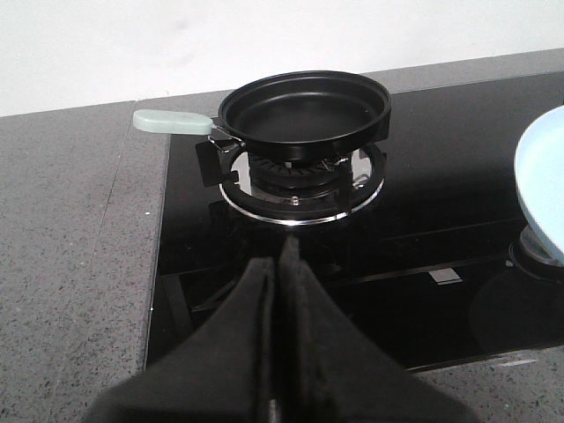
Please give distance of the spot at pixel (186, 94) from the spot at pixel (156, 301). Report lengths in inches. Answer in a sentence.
The spot at pixel (156, 301) lies at a distance from the spot at pixel (186, 94) of about 16.6 inches.
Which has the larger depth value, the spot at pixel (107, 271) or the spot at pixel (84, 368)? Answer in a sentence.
Of the spot at pixel (107, 271) and the spot at pixel (84, 368), the one with the larger depth is the spot at pixel (107, 271).
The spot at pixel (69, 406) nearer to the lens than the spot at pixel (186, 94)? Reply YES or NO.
YES
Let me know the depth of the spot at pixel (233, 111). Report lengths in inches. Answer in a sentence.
The spot at pixel (233, 111) appears at a camera distance of 17.7 inches.
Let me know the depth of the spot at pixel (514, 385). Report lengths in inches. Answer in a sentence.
The estimated depth of the spot at pixel (514, 385) from the camera is 10.6 inches.
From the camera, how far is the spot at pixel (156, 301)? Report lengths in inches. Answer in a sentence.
In camera coordinates, the spot at pixel (156, 301) has a depth of 13.5 inches.
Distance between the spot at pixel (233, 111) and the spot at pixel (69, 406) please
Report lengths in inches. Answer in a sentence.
The straight-line distance between the spot at pixel (233, 111) and the spot at pixel (69, 406) is 11.5 inches.
